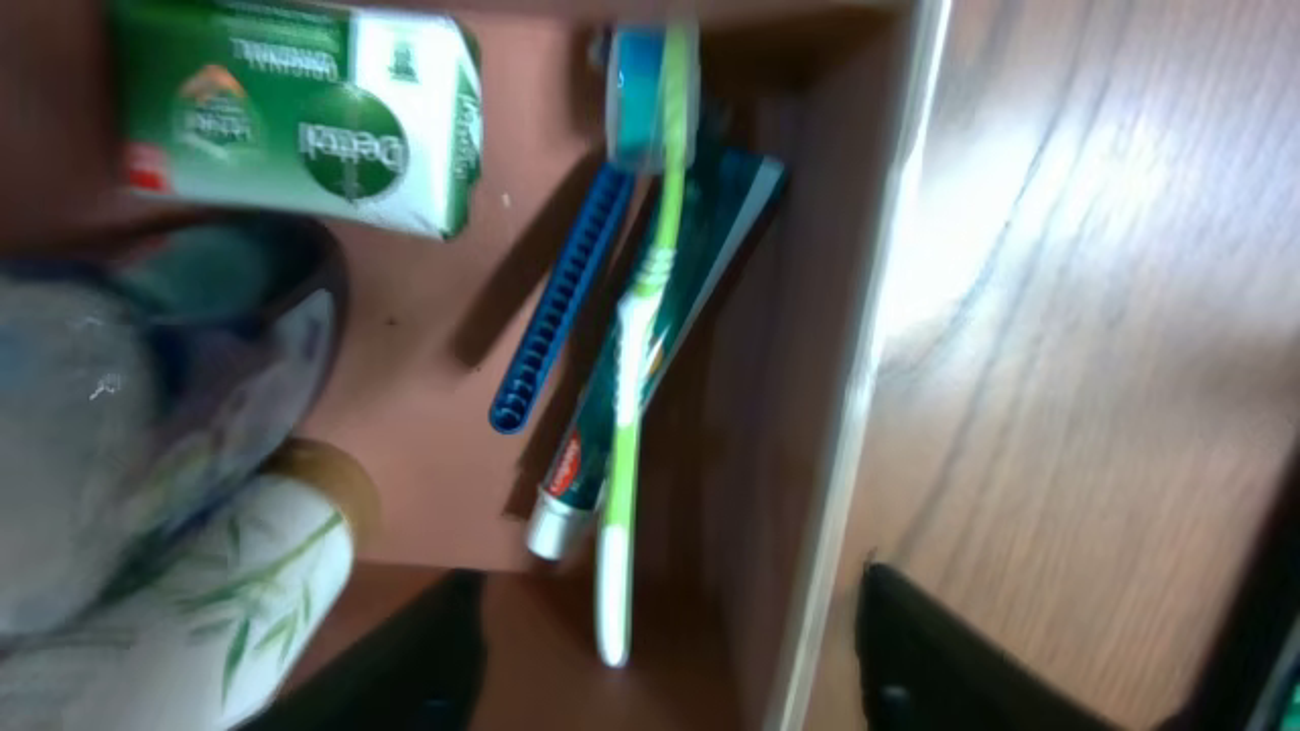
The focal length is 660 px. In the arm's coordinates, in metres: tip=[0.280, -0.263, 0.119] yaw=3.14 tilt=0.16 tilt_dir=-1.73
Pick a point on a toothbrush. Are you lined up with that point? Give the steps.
Toothbrush: pixel (638, 305)
Spot straight below the gripper: (644, 385)
Offset right in the picture ≈ -0.002 m
Offset up in the picture ≈ 0.023 m
Picture right, in the arm's axes = (cos(yaw), sin(yaw)) = (cos(3.14), sin(3.14)) = (-1.000, 0.002)
Picture up, in the arm's axes = (-sin(yaw), cos(yaw)) = (-0.002, -1.000)
Move = offset right × picture right + offset up × picture up = -0.002 × (-1.000, 0.002) + 0.023 × (-0.002, -1.000) = (0.002, -0.023) m
New position = tip + move = (0.280, -0.263) + (0.002, -0.023) = (0.282, -0.286) m
Distance to move = √(0.002² + (-0.023)²) = 0.023 m
Lined up (within 0.02 m)? 0.023 ≥ 0.02, so no
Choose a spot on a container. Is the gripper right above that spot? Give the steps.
Container: pixel (793, 49)
Spot straight below the gripper: (644, 385)
Offset right in the picture ≈ 0.042 m
Offset up in the picture ≈ 0.092 m
Picture right, in the arm's axes = (cos(yaw), sin(yaw)) = (cos(3.14), sin(3.14)) = (-1.000, 0.002)
Picture up, in the arm's axes = (-sin(yaw), cos(yaw)) = (-0.002, -1.000)
Move = offset right × picture right + offset up × picture up = 0.042 × (-1.000, 0.002) + 0.092 × (-0.002, -1.000) = (-0.042, -0.092) m
New position = tip + move = (0.280, -0.263) + (-0.042, -0.092) = (0.238, -0.355) m
Distance to move = √((-0.042)² + (-0.092)²) = 0.101 m
Lined up (within 0.02 m)? 0.101 ≥ 0.02, so no
